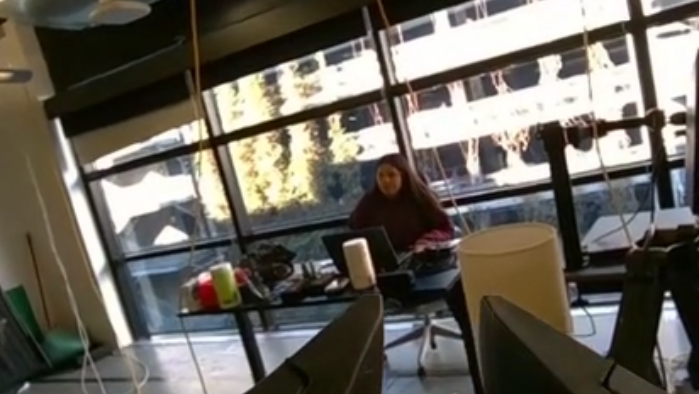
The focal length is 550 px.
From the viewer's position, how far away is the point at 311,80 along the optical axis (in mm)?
4046

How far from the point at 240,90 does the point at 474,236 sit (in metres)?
3.692

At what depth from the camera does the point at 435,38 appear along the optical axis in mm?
3607

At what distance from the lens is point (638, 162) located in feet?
10.442

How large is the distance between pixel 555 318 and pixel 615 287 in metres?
0.628

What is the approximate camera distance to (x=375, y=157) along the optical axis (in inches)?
156.06

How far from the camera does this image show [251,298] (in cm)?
275.4

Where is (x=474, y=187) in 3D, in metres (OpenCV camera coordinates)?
(0.845, -0.062, 3.679)

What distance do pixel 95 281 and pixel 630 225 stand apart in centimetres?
473.4

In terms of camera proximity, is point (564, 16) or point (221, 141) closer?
point (564, 16)

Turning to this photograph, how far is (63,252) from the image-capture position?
16.830 ft

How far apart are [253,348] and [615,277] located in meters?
2.348

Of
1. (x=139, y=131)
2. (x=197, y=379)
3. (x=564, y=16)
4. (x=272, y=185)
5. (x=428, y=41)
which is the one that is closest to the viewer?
(x=564, y=16)

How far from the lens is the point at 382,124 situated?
388.6 centimetres

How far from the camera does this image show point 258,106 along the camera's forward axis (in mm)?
4280

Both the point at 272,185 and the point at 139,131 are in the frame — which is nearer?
the point at 272,185

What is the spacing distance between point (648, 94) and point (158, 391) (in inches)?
149.09

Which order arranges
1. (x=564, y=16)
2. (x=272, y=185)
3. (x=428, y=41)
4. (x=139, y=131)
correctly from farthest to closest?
(x=139, y=131) → (x=272, y=185) → (x=428, y=41) → (x=564, y=16)

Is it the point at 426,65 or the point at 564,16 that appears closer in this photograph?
the point at 564,16

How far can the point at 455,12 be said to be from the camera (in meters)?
3.517

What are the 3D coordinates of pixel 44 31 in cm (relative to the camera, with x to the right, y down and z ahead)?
(-258.7, -140.5, 485.7)

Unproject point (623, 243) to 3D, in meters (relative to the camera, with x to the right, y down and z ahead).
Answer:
(0.731, 0.124, 1.418)

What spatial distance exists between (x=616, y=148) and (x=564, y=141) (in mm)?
2135
